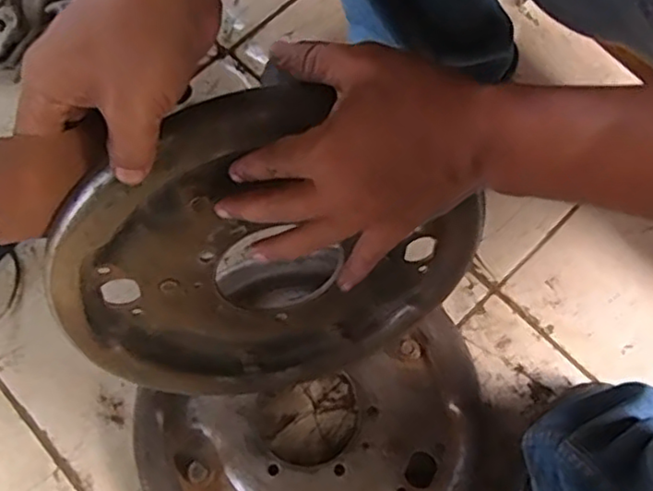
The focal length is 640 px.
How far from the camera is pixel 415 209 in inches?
13.10

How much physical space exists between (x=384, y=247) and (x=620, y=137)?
5.74 inches

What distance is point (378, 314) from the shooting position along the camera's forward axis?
0.543m

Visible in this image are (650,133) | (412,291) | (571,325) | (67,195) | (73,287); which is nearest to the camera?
(650,133)

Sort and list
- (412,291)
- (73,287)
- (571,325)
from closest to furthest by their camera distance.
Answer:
(73,287) → (412,291) → (571,325)

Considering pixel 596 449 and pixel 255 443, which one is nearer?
pixel 596 449

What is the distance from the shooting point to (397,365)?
22.87 inches

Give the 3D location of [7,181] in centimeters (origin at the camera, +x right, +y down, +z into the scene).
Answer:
(-16.2, -3.3, 32.6)

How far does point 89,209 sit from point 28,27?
1.558ft

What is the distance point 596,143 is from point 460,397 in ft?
1.143

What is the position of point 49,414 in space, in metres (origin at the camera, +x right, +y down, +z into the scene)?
(-0.258, 0.158, 0.595)

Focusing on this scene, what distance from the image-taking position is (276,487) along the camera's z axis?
54.5 centimetres

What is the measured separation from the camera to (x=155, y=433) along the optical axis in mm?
556

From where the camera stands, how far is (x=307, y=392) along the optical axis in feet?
1.959

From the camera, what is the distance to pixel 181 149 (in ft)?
1.140

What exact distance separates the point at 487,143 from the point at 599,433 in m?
0.250

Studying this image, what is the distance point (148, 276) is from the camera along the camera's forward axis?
1.404 ft

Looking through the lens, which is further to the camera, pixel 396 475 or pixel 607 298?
pixel 607 298

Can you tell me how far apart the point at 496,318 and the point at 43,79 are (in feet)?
1.514

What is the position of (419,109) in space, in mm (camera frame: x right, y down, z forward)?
(43, -63, 297)

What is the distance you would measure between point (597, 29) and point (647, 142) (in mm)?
234

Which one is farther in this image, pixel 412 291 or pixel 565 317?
pixel 565 317

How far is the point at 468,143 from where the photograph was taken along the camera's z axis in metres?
0.297
